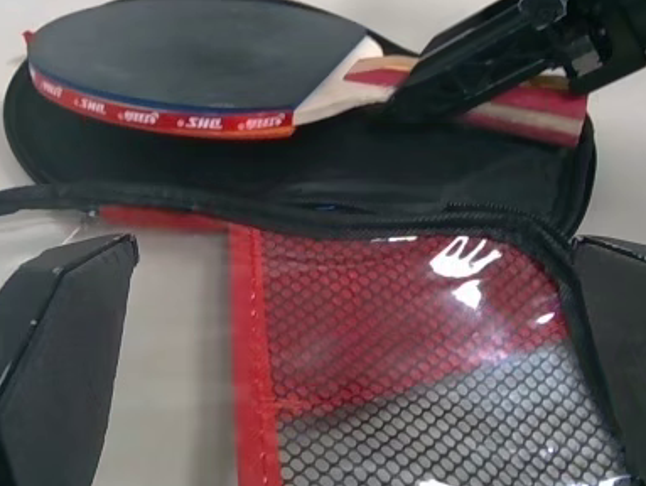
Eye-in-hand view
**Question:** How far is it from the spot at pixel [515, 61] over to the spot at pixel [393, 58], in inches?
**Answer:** 2.5 inches

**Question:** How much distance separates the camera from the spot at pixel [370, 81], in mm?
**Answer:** 272 millimeters

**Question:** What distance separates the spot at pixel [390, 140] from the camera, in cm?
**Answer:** 27.8 centimeters

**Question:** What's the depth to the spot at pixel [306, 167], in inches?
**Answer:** 10.5 inches

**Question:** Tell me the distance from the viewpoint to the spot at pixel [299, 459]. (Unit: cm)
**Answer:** 17.6 centimeters

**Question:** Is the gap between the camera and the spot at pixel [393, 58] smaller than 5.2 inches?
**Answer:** No

